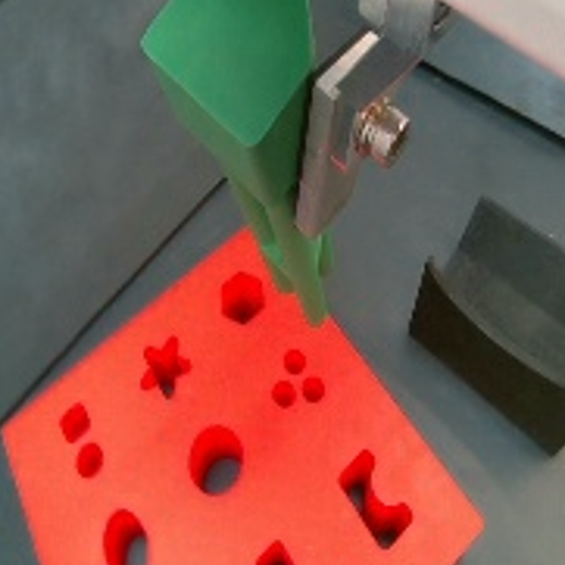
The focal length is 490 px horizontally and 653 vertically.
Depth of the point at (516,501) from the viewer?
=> 361 mm
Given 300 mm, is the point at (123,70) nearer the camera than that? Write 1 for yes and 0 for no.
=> 0
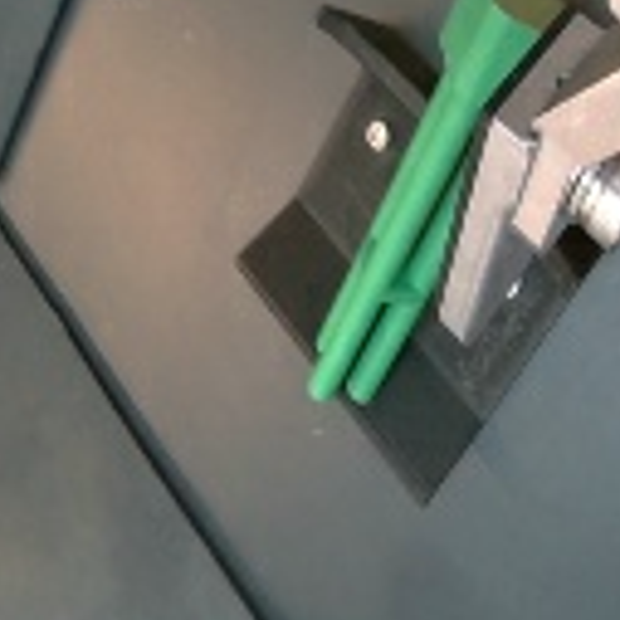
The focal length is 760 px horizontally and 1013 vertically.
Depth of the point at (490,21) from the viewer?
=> 229 mm
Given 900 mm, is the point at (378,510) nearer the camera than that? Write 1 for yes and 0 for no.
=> 1
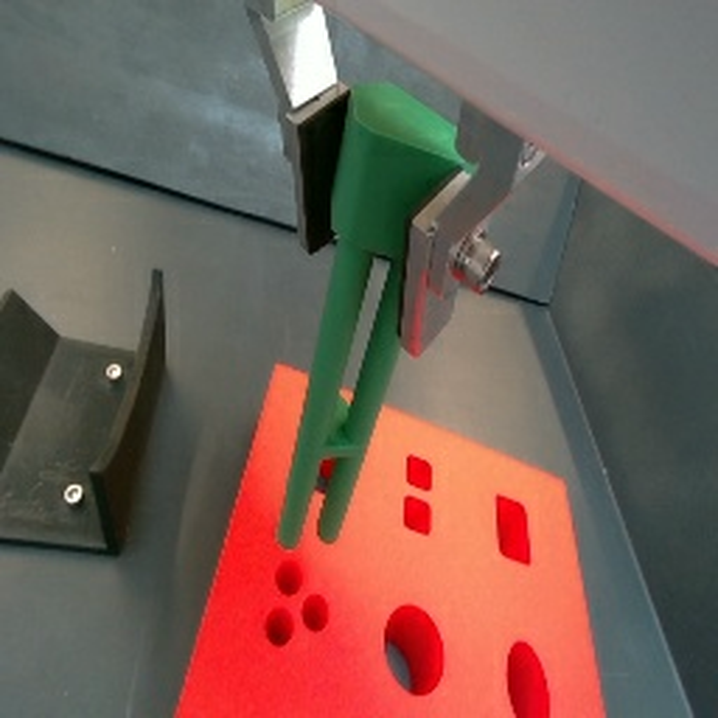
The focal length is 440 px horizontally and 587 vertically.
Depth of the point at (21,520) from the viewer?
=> 257 mm
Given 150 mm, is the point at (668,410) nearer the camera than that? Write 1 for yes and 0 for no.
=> 0
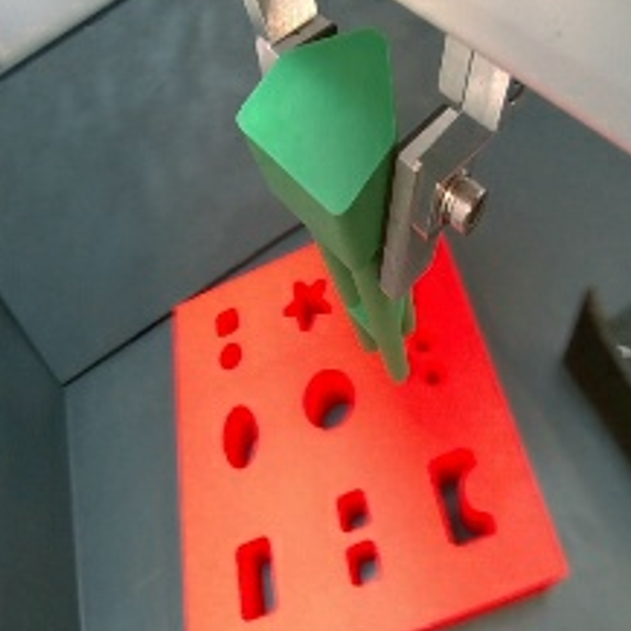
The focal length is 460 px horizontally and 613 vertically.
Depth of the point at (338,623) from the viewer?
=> 272 mm
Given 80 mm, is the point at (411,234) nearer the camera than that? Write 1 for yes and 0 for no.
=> 0
